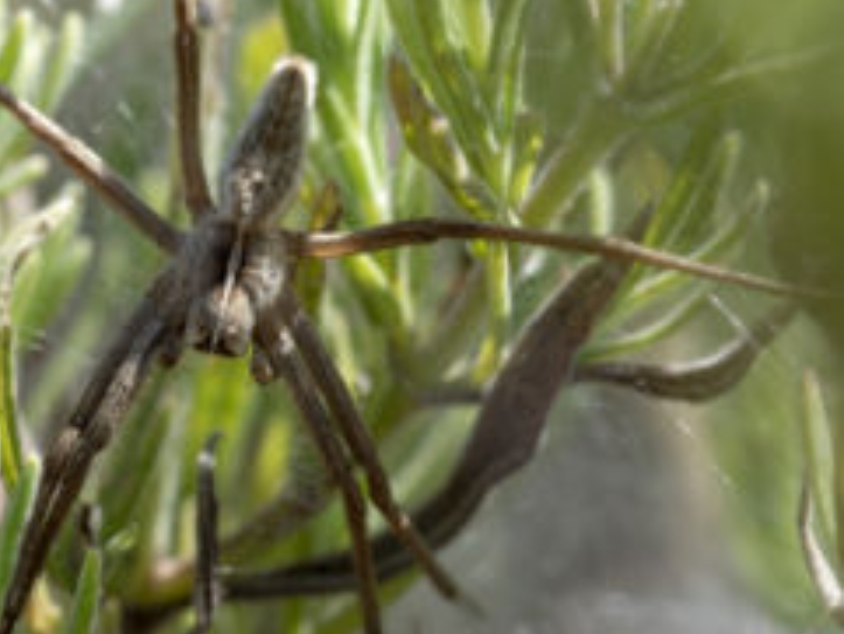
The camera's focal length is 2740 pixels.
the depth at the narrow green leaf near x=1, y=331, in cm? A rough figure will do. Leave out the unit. 14
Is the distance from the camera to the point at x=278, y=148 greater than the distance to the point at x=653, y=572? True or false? False.
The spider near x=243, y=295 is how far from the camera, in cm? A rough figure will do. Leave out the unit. 13
